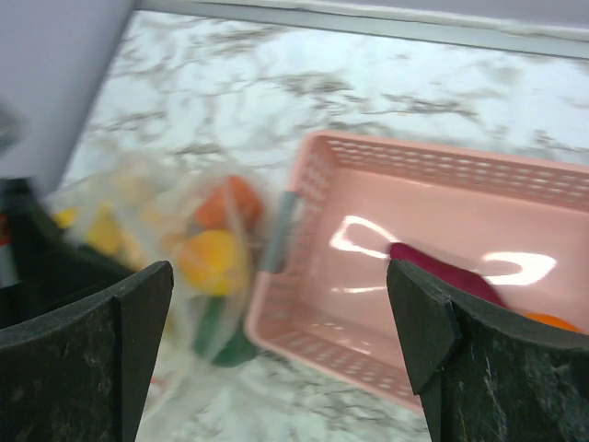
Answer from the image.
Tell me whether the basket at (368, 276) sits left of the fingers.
no

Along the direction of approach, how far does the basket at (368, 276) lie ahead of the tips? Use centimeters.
~11.8 cm

